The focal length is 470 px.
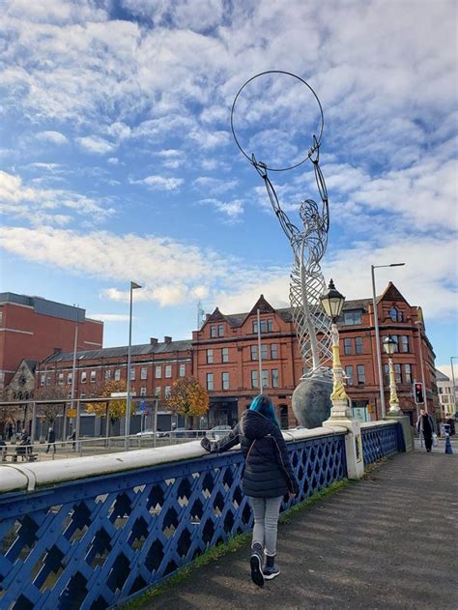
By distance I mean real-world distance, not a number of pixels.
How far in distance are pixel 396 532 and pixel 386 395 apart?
45.1 m

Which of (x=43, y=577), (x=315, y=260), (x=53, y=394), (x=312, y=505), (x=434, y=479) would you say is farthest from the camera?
(x=53, y=394)

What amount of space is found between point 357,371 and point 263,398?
160 ft

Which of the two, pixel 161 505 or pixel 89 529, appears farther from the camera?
pixel 161 505

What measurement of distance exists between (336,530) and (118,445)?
39.4m

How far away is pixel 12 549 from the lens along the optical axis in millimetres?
3211

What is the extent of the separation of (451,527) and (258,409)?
383 centimetres

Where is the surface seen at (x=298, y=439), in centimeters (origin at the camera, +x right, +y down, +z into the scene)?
(112, 217, 757)

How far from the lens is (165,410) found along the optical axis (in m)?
58.6

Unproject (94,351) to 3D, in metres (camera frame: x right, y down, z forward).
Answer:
(-20.17, 6.94, 70.00)

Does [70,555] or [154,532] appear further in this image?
[154,532]

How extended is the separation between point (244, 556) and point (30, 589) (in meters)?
2.59

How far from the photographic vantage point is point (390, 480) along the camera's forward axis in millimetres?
10562

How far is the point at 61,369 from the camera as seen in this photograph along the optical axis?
68.0 m

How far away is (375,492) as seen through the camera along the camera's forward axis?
29.8ft

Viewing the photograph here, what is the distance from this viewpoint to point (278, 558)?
5133mm

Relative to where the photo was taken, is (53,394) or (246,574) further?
(53,394)

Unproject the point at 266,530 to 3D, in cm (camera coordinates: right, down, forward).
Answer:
(36, 218, 454)

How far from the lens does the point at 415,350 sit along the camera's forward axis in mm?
50656

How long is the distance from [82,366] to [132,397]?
122ft

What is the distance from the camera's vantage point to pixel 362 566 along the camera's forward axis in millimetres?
4945

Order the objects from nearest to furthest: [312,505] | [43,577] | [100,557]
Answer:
1. [43,577]
2. [100,557]
3. [312,505]

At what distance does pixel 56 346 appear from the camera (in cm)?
7706
